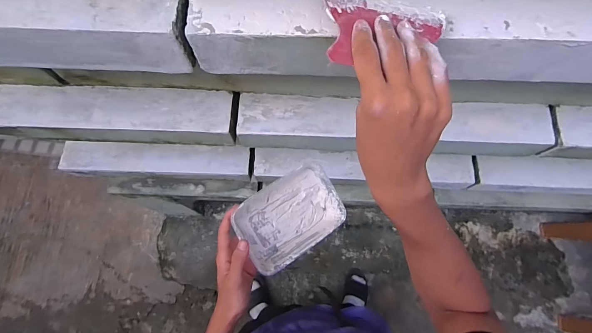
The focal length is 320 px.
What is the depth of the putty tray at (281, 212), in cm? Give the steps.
Endpoints: (237, 237), (329, 179)
Actual size ≈ 17.6 cm
Apparent size = √((329 − 237)² + (237 − 179)²) = 109 px
Distance = focal length × actual size ÷ apparent size = 320 × 17.6 ÷ 109 = 51.7 cm
